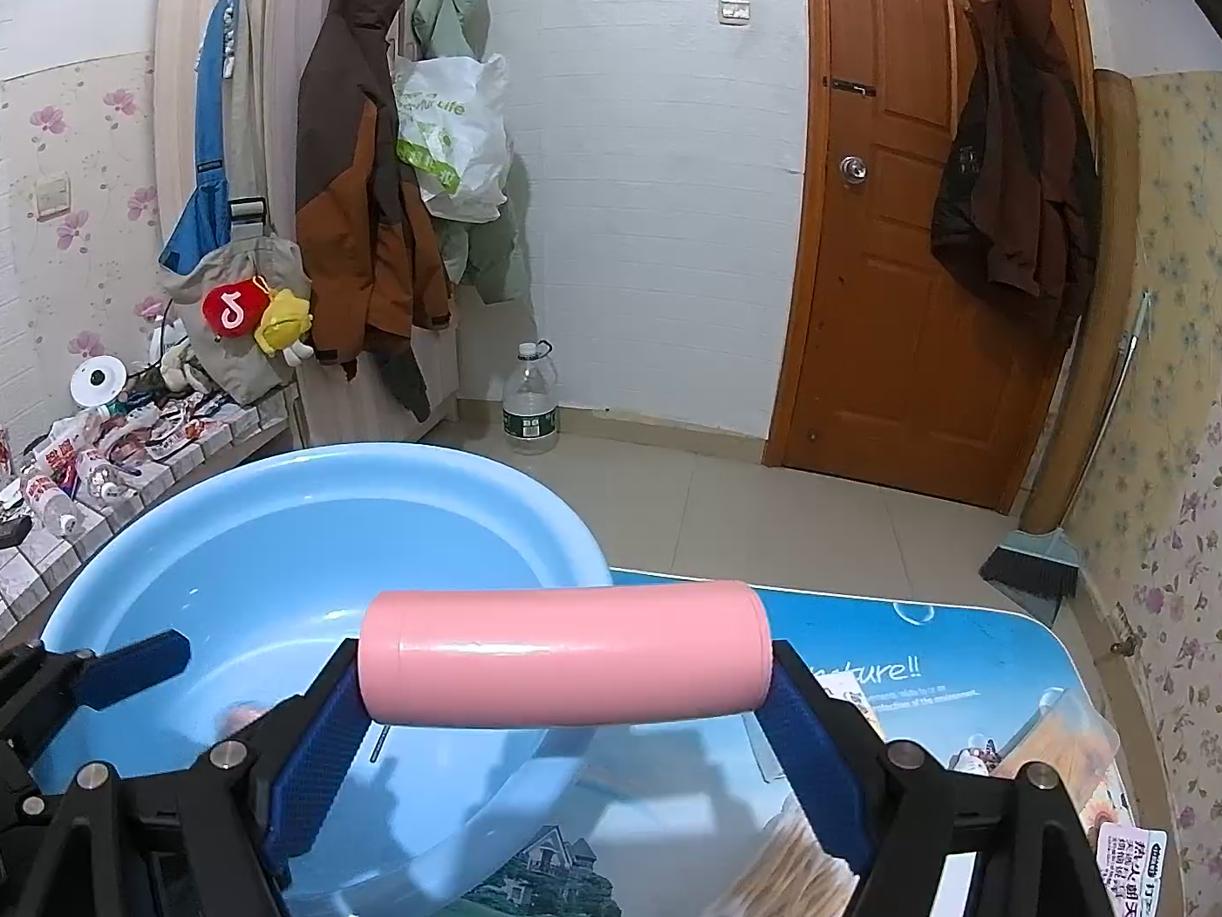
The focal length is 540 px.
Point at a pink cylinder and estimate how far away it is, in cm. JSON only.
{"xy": [662, 652], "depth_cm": 10.1}
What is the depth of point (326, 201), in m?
0.79
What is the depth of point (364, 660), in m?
0.10
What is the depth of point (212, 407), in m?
0.88
